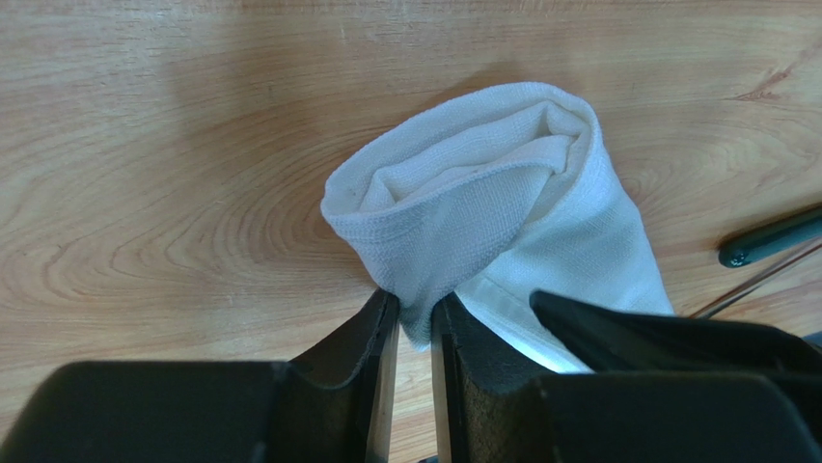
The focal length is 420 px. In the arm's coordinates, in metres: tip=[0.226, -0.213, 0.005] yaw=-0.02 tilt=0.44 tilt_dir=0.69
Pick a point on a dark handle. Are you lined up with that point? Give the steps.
Dark handle: at (773, 239)
Spot straight below the gripper: (410, 278)
Gap right in the picture ~ 0.185 m
Gap up in the picture ~ -0.015 m (measured in the arm's xy plane; from this camera angle, the point appears above the landing spot)
Picture right, in the arm's axes = (cos(yaw), sin(yaw)) = (cos(-0.02), sin(-0.02)) = (1.000, -0.020)
Picture up, in the arm's axes = (-sin(yaw), cos(yaw)) = (0.020, 1.000)
Move = gap right * picture right + gap up * picture up = 0.185 * (1.000, -0.020) + (-0.015) * (0.020, 1.000) = (0.185, -0.019) m
New position = tip + move = (0.226, -0.213) + (0.185, -0.019) = (0.411, -0.232) m
Distance to move = sqrt(0.185**2 + (-0.019)**2) = 0.186 m
Lined up (within 0.02 m)? 0.186 >= 0.02, so no
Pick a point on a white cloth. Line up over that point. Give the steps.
White cloth: at (482, 184)
Spot straight below the gripper: (410, 278)
Gap right in the picture ~ 0.015 m
Gap up in the picture ~ 0.044 m
Picture right, in the arm's axes = (cos(yaw), sin(yaw)) = (cos(-0.02), sin(-0.02)) = (1.000, -0.020)
Picture up, in the arm's axes = (-sin(yaw), cos(yaw)) = (0.020, 1.000)
Move = gap right * picture right + gap up * picture up = 0.015 * (1.000, -0.020) + 0.044 * (0.020, 1.000) = (0.016, 0.044) m
New position = tip + move = (0.226, -0.213) + (0.016, 0.044) = (0.242, -0.169) m
Distance to move = sqrt(0.016**2 + 0.044**2) = 0.047 m
Lined up before the move (within 0.02 m)? 0.047 >= 0.02, so no
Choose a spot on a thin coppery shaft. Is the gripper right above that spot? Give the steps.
Thin coppery shaft: at (747, 287)
Spot straight below the gripper: (410, 278)
Gap right in the picture ~ 0.208 m
Gap up in the picture ~ -0.061 m
Picture right, in the arm's axes = (cos(yaw), sin(yaw)) = (cos(-0.02), sin(-0.02)) = (1.000, -0.020)
Picture up, in the arm's axes = (-sin(yaw), cos(yaw)) = (0.020, 1.000)
Move = gap right * picture right + gap up * picture up = 0.208 * (1.000, -0.020) + (-0.061) * (0.020, 1.000) = (0.207, -0.065) m
New position = tip + move = (0.226, -0.213) + (0.207, -0.065) = (0.433, -0.278) m
Distance to move = sqrt(0.207**2 + (-0.065)**2) = 0.217 m
Lined up (within 0.02 m)? 0.217 >= 0.02, so no
